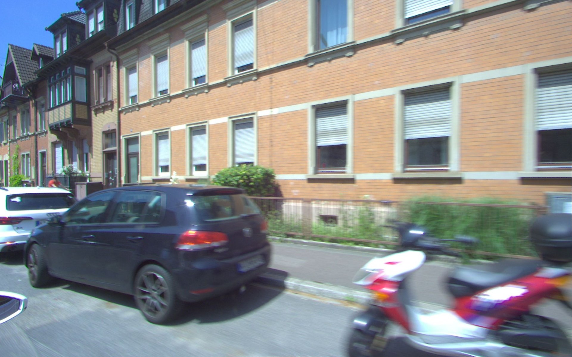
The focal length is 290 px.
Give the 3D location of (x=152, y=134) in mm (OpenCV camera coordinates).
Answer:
(-5972, -2122, 13019)

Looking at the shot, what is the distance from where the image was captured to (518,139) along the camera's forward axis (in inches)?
223

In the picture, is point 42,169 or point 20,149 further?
point 20,149

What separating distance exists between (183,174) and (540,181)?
1090cm

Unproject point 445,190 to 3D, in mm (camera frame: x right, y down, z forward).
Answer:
(3452, 145, 6352)

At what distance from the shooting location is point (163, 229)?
319 cm

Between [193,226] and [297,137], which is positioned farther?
[297,137]

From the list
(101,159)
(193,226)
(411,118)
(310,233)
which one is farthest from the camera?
(101,159)

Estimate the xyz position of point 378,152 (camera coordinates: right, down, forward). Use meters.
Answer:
(2.28, -0.75, 7.22)

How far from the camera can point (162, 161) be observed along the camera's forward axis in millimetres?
12815

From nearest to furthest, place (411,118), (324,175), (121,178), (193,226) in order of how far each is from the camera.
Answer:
(193,226) → (411,118) → (324,175) → (121,178)

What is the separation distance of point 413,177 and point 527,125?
2216 millimetres

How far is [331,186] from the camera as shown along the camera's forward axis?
7972 millimetres

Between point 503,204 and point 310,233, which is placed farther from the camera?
point 310,233

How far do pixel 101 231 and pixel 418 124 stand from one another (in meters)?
6.54

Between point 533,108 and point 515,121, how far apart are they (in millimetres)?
340

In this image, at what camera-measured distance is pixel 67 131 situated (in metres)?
16.8

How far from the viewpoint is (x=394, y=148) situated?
6.99m

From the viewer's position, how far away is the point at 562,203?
4675 mm

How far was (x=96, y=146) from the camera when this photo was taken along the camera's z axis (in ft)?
52.9

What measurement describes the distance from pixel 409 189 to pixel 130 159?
1299cm

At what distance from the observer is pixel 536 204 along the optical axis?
5.03 metres

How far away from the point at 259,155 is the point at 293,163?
1360mm
